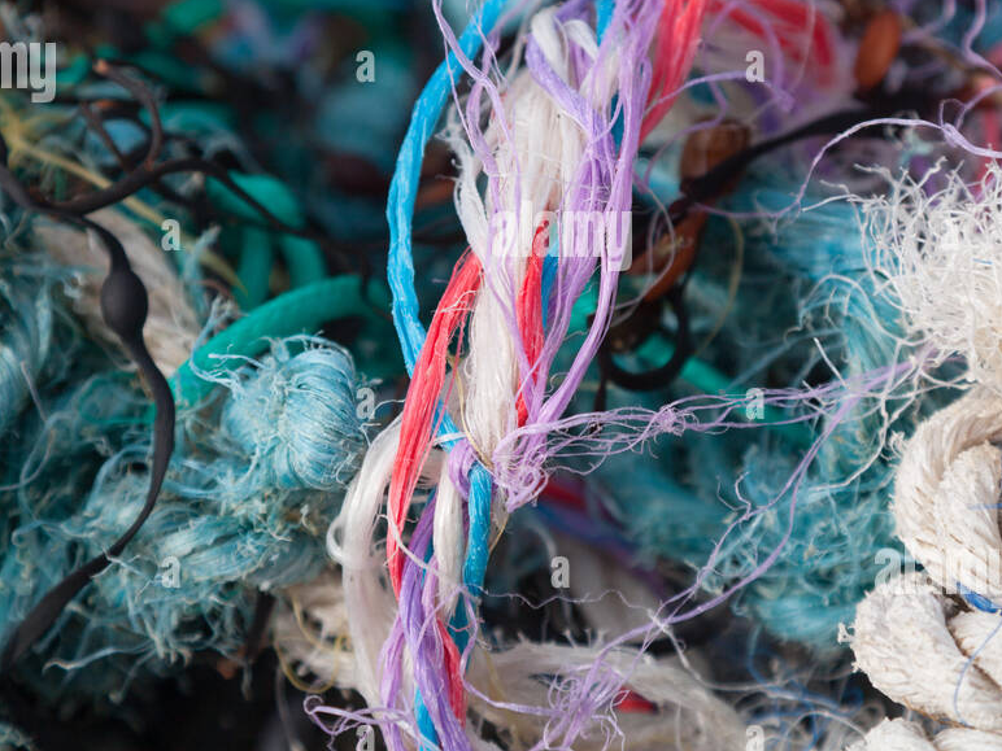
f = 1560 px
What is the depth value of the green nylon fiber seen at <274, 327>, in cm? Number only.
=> 26.4
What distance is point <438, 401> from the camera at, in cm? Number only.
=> 23.4
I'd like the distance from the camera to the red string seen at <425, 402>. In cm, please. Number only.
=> 23.1
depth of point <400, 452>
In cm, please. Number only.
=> 23.3
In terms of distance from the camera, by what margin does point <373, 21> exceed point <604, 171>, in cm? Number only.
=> 11.5
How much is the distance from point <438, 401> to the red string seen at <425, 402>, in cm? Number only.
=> 0.3
